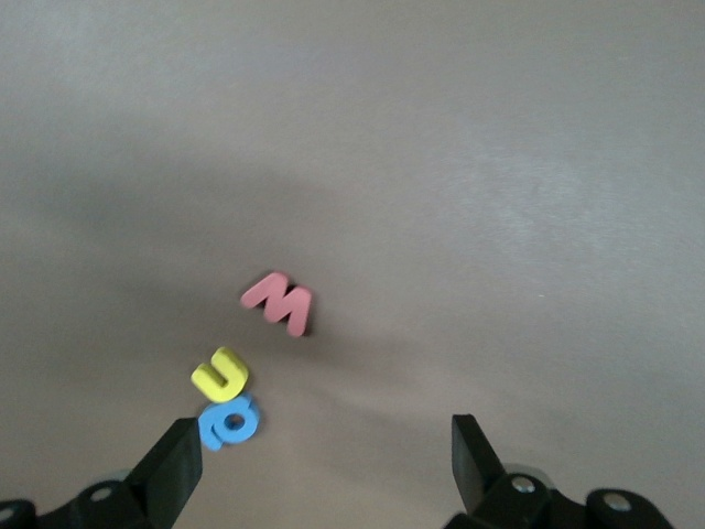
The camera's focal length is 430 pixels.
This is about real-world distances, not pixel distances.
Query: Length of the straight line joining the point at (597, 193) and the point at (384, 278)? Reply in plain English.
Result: Straight-line distance, the point at (597, 193) to the point at (384, 278): 4.6 inches.
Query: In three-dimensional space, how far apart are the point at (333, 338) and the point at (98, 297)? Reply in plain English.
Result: The Euclidean distance from the point at (333, 338) to the point at (98, 297) measures 4.9 inches.
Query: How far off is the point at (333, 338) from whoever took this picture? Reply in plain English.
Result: Relative to the camera, the point at (333, 338) sits at a depth of 8.9 inches.
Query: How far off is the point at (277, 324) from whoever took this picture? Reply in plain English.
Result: The estimated depth of the point at (277, 324) from the camera is 8.9 inches.
